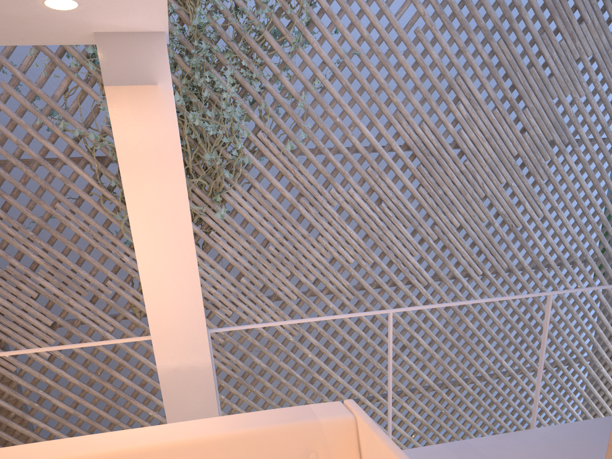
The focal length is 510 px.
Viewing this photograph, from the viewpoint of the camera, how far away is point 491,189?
11.8ft

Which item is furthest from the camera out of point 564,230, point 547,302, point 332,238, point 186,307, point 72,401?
point 564,230

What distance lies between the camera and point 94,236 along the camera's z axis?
278 centimetres

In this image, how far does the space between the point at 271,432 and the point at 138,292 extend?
1977 millimetres

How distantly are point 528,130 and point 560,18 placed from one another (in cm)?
58

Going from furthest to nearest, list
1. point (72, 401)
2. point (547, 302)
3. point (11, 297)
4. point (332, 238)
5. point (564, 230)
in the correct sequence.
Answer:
point (564, 230) > point (72, 401) > point (332, 238) > point (11, 297) > point (547, 302)

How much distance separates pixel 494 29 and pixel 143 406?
117 inches

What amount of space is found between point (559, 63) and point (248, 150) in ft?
6.56

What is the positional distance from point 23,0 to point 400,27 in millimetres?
2480

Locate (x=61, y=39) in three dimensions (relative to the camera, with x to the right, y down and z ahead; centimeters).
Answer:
(-54, -38, 136)

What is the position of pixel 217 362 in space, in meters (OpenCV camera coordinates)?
(-0.53, 0.75, 2.98)

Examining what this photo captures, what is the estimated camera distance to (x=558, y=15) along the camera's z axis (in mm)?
3666

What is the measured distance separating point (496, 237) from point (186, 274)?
13.4ft

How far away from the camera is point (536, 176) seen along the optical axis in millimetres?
3688

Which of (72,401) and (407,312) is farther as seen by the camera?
(72,401)

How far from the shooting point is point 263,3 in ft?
9.96

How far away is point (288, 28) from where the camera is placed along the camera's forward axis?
10.4 feet

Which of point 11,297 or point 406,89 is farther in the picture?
point 406,89

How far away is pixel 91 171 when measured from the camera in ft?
13.6

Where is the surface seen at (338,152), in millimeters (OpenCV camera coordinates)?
(187, -405, 3337)

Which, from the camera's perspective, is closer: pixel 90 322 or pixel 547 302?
pixel 547 302

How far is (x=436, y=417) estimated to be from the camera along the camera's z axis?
139 inches

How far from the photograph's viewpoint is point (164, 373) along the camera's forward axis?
1.36 meters
